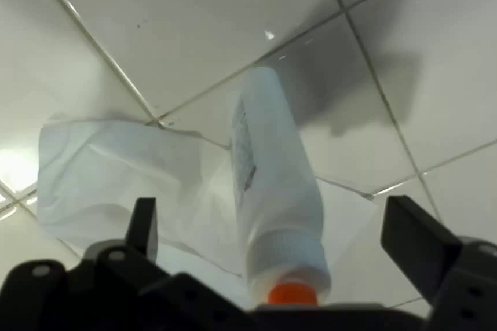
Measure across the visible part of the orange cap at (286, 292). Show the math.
True span ~ 1.4 cm
Edges: (269, 292), (316, 294)
Apparent span = sqrt((316 - 269)**2 + (294 - 292)**2) = 47 px
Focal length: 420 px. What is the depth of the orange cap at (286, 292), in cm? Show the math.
Distance = focal length * true span / apparent span = 420 * 1.4 / 47 = 12.5 cm
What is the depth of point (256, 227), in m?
0.15
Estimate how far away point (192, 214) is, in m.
0.28
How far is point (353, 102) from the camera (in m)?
0.23
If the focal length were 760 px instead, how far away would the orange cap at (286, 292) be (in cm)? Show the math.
Distance = focal length * true span / apparent span = 760 * 1.4 / 47 = 22.6 cm
